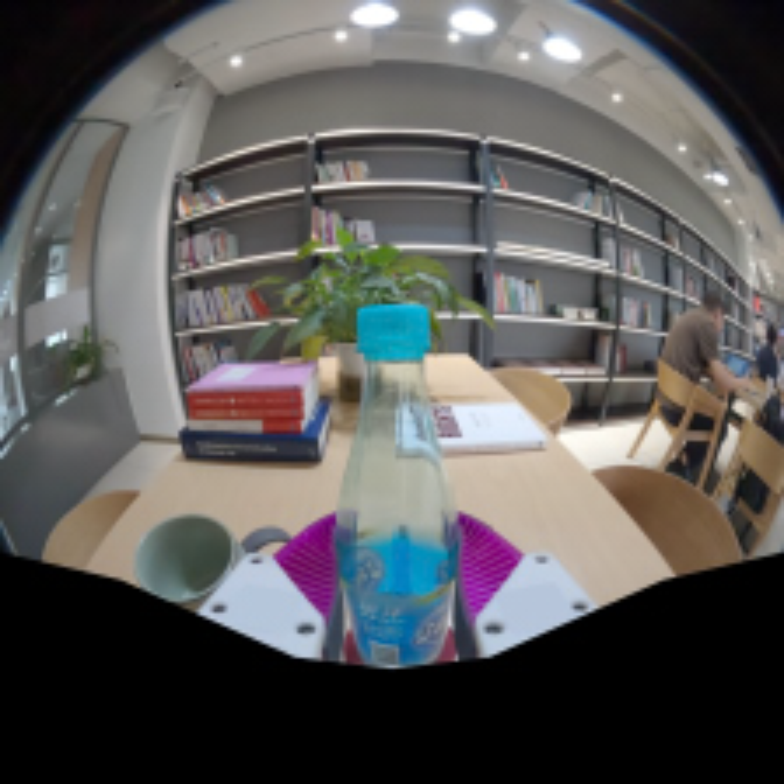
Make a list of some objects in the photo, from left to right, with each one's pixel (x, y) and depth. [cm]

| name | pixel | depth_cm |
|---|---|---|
| green mug | [183, 558] | 18.8 |
| red book | [204, 400] | 41.2 |
| red book | [225, 425] | 42.1 |
| pink book | [229, 376] | 46.4 |
| red book | [257, 302] | 181.2 |
| dark blue book | [309, 446] | 42.3 |
| green potted plant | [351, 274] | 58.7 |
| white book | [365, 232] | 171.9 |
| white book | [484, 425] | 50.9 |
| wooden chair | [544, 397] | 84.5 |

